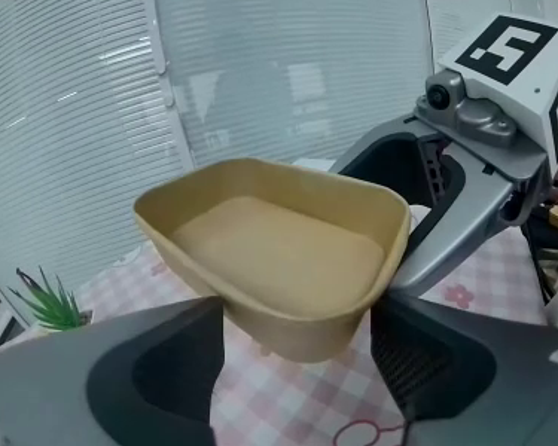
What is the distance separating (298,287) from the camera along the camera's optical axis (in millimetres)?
114

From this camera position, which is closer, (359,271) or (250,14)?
(359,271)

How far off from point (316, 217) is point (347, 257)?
0.111 ft

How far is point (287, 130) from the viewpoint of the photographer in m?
0.717

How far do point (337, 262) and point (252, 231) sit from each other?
56mm

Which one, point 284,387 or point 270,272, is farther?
point 284,387

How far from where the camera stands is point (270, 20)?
1.732 ft

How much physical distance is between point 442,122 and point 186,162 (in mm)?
688

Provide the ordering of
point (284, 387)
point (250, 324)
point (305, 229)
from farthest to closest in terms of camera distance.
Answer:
point (284, 387)
point (305, 229)
point (250, 324)

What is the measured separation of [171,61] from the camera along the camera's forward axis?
20.60 inches

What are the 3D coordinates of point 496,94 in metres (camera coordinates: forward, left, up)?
(0.078, -0.121, 0.068)

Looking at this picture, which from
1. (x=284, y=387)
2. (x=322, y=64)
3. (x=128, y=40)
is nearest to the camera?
(x=284, y=387)

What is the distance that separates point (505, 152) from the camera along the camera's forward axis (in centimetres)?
8.2

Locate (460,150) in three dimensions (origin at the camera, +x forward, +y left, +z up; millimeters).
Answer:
(104, -108, 40)

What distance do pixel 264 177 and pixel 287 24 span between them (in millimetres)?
714

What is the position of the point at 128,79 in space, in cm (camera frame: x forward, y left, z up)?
(51.5, 45.4, 40.1)

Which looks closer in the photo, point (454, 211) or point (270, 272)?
point (454, 211)

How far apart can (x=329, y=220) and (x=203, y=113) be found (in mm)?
642

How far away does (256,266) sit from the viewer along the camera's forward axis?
0.125 meters

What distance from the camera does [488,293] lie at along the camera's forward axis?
7.90 inches

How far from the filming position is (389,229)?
115 millimetres

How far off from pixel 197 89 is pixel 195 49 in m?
0.122

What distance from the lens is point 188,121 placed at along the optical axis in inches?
24.31
